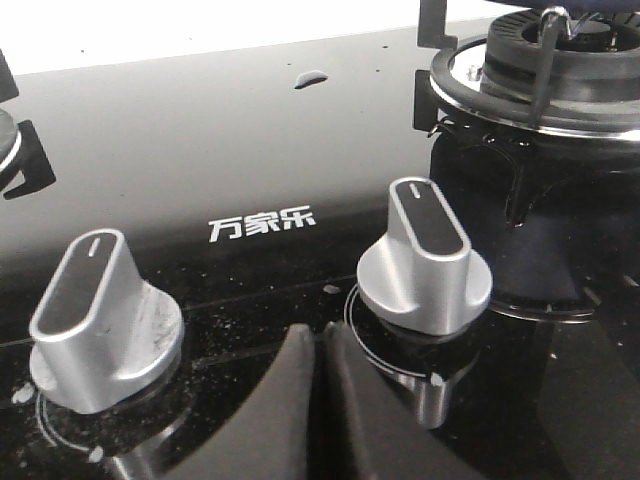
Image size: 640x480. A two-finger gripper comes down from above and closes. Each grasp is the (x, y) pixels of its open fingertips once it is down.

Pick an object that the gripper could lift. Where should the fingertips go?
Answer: [[326, 284], [526, 300]]

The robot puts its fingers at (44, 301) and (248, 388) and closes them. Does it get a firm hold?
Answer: Yes

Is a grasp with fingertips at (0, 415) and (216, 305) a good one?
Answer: Yes

